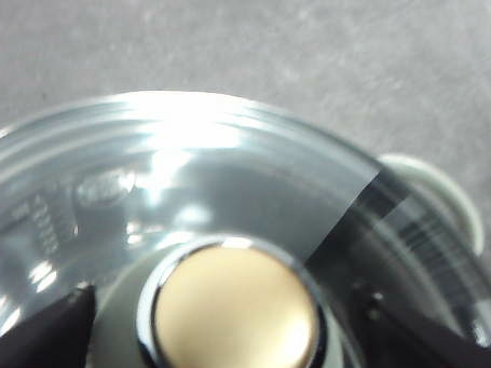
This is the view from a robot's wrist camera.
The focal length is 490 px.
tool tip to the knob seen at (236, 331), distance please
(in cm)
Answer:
2cm.
